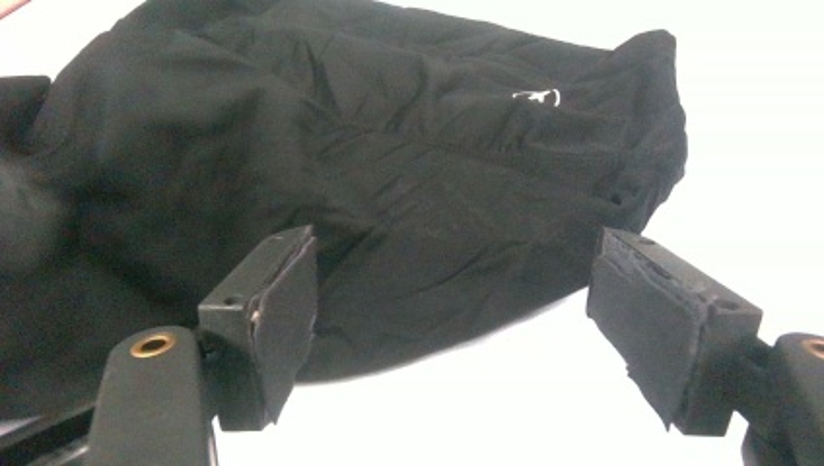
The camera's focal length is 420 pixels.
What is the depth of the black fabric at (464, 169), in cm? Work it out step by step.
Actual size: about 27.1 cm
Opposite edges: (69, 204), (685, 151)
Apparent size = sqrt((685 - 69)^2 + (204 - 151)^2) = 618 px
Depth = focal length * actual size / apparent size = 420 * 27.1 / 618 = 18.4 cm
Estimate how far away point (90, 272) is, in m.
0.185
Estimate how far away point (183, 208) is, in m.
0.191
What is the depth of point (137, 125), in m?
0.193
